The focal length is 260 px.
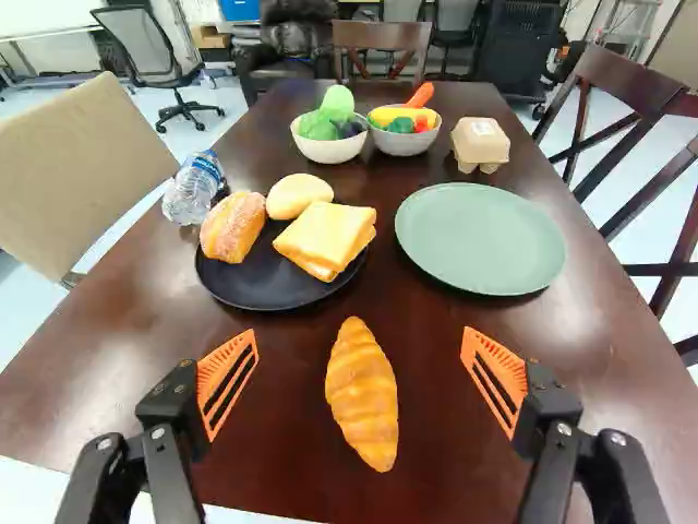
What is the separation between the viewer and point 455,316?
327 millimetres

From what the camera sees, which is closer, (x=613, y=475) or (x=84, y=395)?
(x=613, y=475)

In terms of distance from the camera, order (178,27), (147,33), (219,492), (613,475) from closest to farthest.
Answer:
(613,475)
(219,492)
(147,33)
(178,27)

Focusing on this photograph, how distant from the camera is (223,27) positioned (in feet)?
9.187

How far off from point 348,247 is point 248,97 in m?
2.635

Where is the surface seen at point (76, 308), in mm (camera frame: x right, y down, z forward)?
(-367, 44, 331)

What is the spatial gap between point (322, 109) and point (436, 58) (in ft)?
11.223

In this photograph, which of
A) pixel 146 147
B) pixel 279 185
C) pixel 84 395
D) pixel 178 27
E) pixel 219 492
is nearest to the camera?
pixel 219 492

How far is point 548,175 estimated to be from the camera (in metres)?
0.534

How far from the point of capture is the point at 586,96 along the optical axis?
2.414 ft

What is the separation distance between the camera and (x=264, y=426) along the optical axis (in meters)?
0.250

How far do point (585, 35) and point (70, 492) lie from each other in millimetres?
4623

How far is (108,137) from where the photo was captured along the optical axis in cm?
59.9

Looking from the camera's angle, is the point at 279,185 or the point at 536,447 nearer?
the point at 536,447

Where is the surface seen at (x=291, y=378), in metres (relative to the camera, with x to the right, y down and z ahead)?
(-0.072, 0.111, 0.279)

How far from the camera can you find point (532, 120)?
249.3 cm

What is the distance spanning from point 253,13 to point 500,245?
11.999 ft

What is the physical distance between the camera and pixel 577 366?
11.19 inches

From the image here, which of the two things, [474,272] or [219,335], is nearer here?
[219,335]

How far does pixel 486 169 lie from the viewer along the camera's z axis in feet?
1.754

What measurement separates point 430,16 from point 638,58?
2.502m

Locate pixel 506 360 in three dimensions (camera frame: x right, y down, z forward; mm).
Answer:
(78, 46, 137)

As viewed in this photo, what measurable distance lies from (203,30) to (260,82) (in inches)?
70.06
